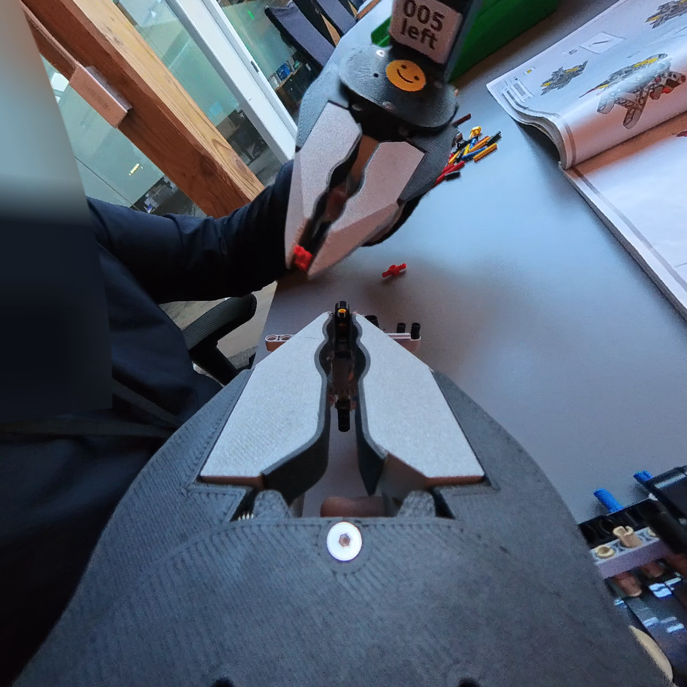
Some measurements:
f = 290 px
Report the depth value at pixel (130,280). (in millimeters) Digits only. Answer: 339
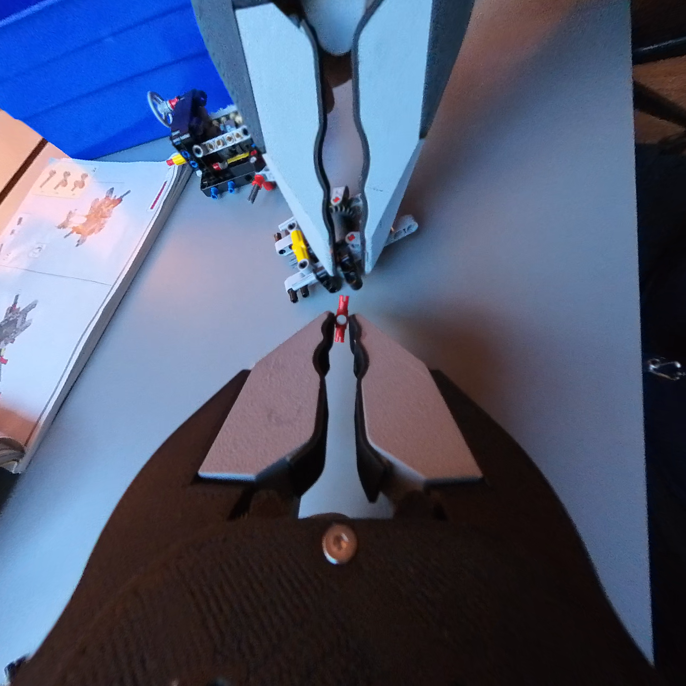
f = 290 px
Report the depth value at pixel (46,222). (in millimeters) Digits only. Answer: 282
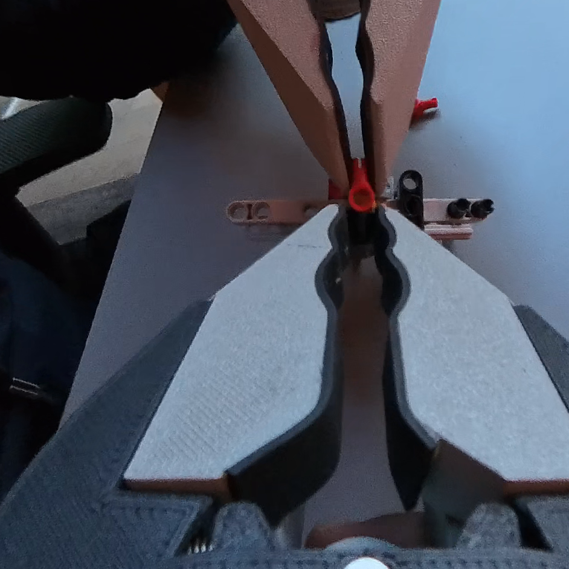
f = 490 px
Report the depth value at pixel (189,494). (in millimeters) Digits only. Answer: 68
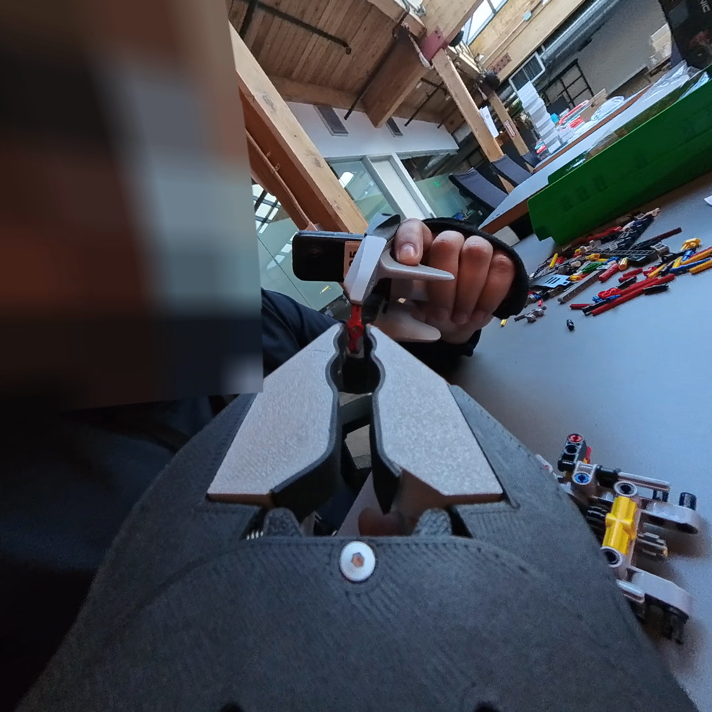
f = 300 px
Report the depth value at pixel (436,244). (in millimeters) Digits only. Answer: 214
